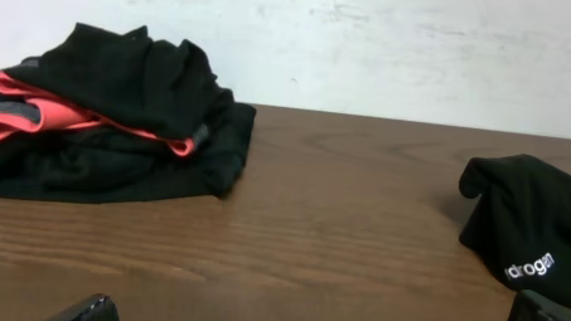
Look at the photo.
If this photo were cut into a left photo and a right photo, which one, right or left, would the white logo at x=533, y=268 mostly fit into?
=> Right.
To extend this photo's scene beyond the white logo at x=533, y=268, continuing away from the gripper, should I add canvas on the left or right edge?
=> Right.
